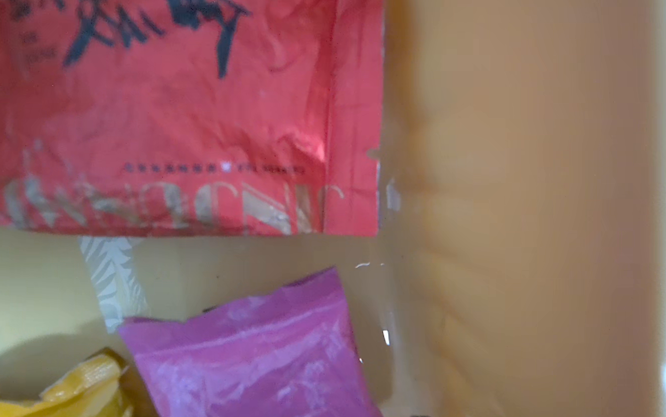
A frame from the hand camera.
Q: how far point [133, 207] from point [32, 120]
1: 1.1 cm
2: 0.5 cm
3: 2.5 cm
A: 3
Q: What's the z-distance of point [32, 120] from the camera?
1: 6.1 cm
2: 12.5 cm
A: 1
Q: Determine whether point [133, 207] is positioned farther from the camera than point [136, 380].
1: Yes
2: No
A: 2
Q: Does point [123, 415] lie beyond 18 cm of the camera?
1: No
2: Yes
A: 1
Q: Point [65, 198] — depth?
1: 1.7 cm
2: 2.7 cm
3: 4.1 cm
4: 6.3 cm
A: 4
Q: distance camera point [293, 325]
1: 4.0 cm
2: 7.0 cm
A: 2
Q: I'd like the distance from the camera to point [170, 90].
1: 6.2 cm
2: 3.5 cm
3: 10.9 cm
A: 1
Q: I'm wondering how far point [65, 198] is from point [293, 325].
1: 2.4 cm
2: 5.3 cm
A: 2
